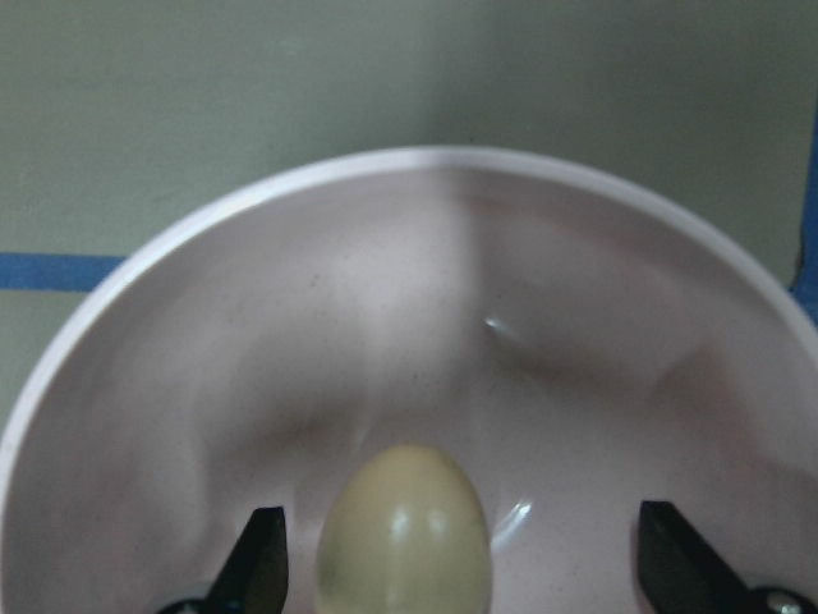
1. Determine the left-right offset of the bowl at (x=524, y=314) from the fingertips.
1.6 centimetres to the right
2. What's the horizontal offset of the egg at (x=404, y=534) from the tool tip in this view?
1.4 centimetres to the left
